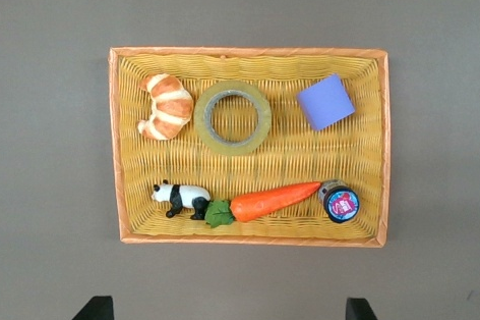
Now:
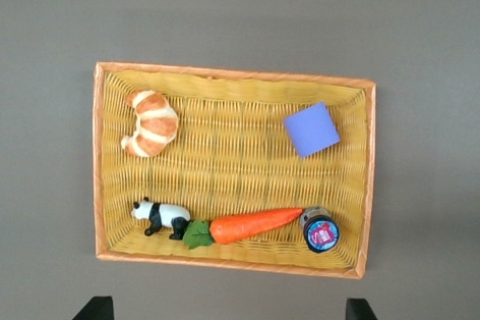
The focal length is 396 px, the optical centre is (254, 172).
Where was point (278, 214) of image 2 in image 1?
[296, 189]
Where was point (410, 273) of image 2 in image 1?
[429, 241]
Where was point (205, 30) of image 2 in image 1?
[215, 10]
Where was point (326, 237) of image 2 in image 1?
[347, 207]
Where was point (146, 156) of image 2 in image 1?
[164, 139]
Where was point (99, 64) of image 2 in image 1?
[112, 50]
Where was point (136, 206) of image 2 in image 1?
[156, 189]
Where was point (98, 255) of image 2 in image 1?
[122, 238]
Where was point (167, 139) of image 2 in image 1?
[183, 120]
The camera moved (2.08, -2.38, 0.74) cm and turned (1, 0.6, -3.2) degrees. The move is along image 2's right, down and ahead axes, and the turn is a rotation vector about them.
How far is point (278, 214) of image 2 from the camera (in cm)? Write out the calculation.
Match in image 1: (296, 189)
Lens distortion: small
Without the rotation = (296, 189) rotated by (-1, -0.6, 3.2) degrees = (291, 198)
Shift in y = 198 - 214 = -16 px
Pixels from centre = 198 - 172 = 26 px
Depth = (focal length * move down - pixels from centre * move ahead) / shift = (396 * (-2.38) - 26 * 0.74) / (-16) = (-942.48 - 19.24) / (-16) = -961.72 / (-16) = 60.1 cm
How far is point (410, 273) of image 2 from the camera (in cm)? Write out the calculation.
Match in image 1: (429, 241)
Lens distortion: small
Without the rotation = (429, 241) rotated by (-1, -0.6, 3.2) degrees = (420, 257)
Shift in y = 257 - 273 = -16 px
Pixels from centre = 257 - 172 = 85 px
Depth = (focal length * move down - pixels from centre * move ahead) / shift = (396 * (-2.38) - 85 * 0.74) / (-16) = (-942.48 - 62.9) / (-16) = -1005.38 / (-16) = 62.8 cm
